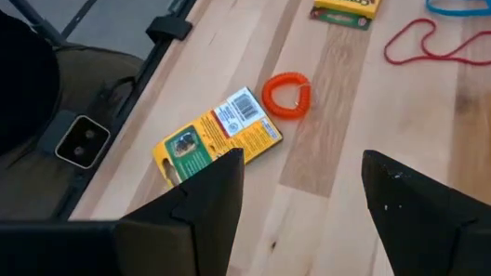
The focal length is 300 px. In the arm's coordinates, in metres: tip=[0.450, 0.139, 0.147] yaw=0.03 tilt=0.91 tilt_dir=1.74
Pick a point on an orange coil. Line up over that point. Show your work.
Orange coil: at (286, 79)
Going straight down, the gripper lands at: (323, 231)
Offset right in the image ≈ -0.027 m
Offset up in the image ≈ 0.147 m
Image right, in the arm's axes = (cos(yaw), sin(yaw)) = (cos(0.03), sin(0.03)) = (1.000, 0.030)
Image up, in the arm's axes = (-sin(yaw), cos(yaw)) = (-0.030, 1.000)
Move = offset right × image right + offset up × image up = -0.027 × (1.000, 0.030) + 0.147 × (-0.030, 1.000) = (-0.031, 0.146) m
Goal = tip + move = (0.450, 0.139) + (-0.031, 0.146) = (0.419, 0.285) m
Distance to move = √((-0.031)² + 0.146²) = 0.149 m
Lined up before moving (within 0.02 m)? 0.149 ≥ 0.02, so no
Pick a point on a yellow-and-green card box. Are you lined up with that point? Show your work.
Yellow-and-green card box: at (234, 126)
Going straight down, the gripper lands at: (323, 231)
Offset right in the image ≈ -0.077 m
Offset up in the image ≈ 0.093 m
Image right, in the arm's axes = (cos(yaw), sin(yaw)) = (cos(0.03), sin(0.03)) = (1.000, 0.030)
Image up, in the arm's axes = (-sin(yaw), cos(yaw)) = (-0.030, 1.000)
Move = offset right × image right + offset up × image up = -0.077 × (1.000, 0.030) + 0.093 × (-0.030, 1.000) = (-0.080, 0.091) m
Goal = tip + move = (0.450, 0.139) + (-0.080, 0.091) = (0.370, 0.230) m
Distance to move = √((-0.080)² + 0.091²) = 0.121 m
Lined up (within 0.02 m)? 0.121 ≥ 0.02, so no
